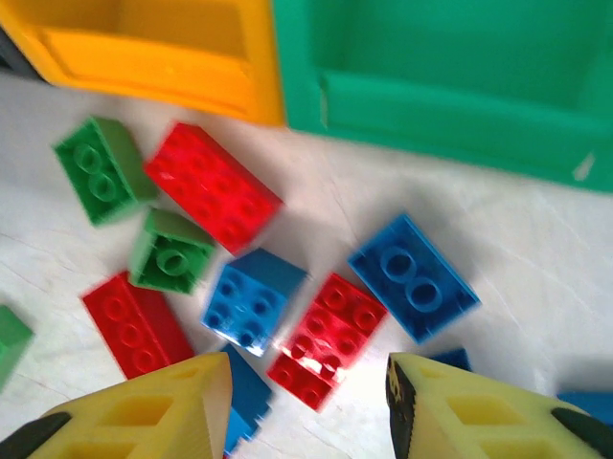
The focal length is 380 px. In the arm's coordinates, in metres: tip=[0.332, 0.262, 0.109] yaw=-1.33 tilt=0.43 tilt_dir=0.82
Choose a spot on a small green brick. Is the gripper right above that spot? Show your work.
Small green brick: pixel (101, 160)
Spot straight below the gripper: (348, 293)
Gap right in the picture ≈ -0.125 m
Gap up in the picture ≈ 0.062 m
Picture right, in the arm's axes = (cos(yaw), sin(yaw)) = (cos(-1.33), sin(-1.33)) = (0.238, -0.971)
Picture up, in the arm's axes = (-sin(yaw), cos(yaw)) = (0.971, 0.238)
Move = gap right × picture right + gap up × picture up = -0.125 × (0.238, -0.971) + 0.062 × (0.971, 0.238) = (0.030, 0.136) m
New position = tip + move = (0.332, 0.262) + (0.030, 0.136) = (0.362, 0.398) m
Length of the move = √(0.030² + 0.136²) = 0.139 m
Lined up (within 0.02 m)? 0.139 ≥ 0.02, so no
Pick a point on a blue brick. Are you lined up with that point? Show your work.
Blue brick: pixel (400, 267)
Spot straight below the gripper: (348, 293)
Gap right in the picture ≈ 0.023 m
Gap up in the picture ≈ 0.013 m
Picture right, in the arm's axes = (cos(yaw), sin(yaw)) = (cos(-1.33), sin(-1.33)) = (0.238, -0.971)
Picture up, in the arm's axes = (-sin(yaw), cos(yaw)) = (0.971, 0.238)
Move = gap right × picture right + gap up × picture up = 0.023 × (0.238, -0.971) + 0.013 × (0.971, 0.238) = (0.018, -0.019) m
New position = tip + move = (0.332, 0.262) + (0.018, -0.019) = (0.350, 0.243) m
Length of the move = √(0.018² + (-0.019)²) = 0.026 m
Lined up (within 0.02 m)? 0.026 ≥ 0.02, so no
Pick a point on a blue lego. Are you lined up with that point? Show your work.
Blue lego: pixel (259, 282)
Spot straight below the gripper: (348, 293)
Gap right in the picture ≈ -0.034 m
Gap up in the picture ≈ 0.007 m
Picture right, in the arm's axes = (cos(yaw), sin(yaw)) = (cos(-1.33), sin(-1.33)) = (0.238, -0.971)
Picture up, in the arm's axes = (-sin(yaw), cos(yaw)) = (0.971, 0.238)
Move = gap right × picture right + gap up × picture up = -0.034 × (0.238, -0.971) + 0.007 × (0.971, 0.238) = (-0.001, 0.035) m
New position = tip + move = (0.332, 0.262) + (-0.001, 0.035) = (0.331, 0.297) m
Length of the move = √((-0.001)² + 0.035²) = 0.035 m
Lined up (within 0.02 m)? 0.035 ≥ 0.02, so no
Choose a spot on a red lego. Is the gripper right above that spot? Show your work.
Red lego: pixel (198, 174)
Spot straight below the gripper: (348, 293)
Gap right in the picture ≈ -0.070 m
Gap up in the picture ≈ 0.053 m
Picture right, in the arm's axes = (cos(yaw), sin(yaw)) = (cos(-1.33), sin(-1.33)) = (0.238, -0.971)
Picture up, in the arm's axes = (-sin(yaw), cos(yaw)) = (0.971, 0.238)
Move = gap right × picture right + gap up × picture up = -0.070 × (0.238, -0.971) + 0.053 × (0.971, 0.238) = (0.035, 0.081) m
New position = tip + move = (0.332, 0.262) + (0.035, 0.081) = (0.367, 0.343) m
Length of the move = √(0.035² + 0.081²) = 0.088 m
Lined up (within 0.02 m)? 0.088 ≥ 0.02, so no
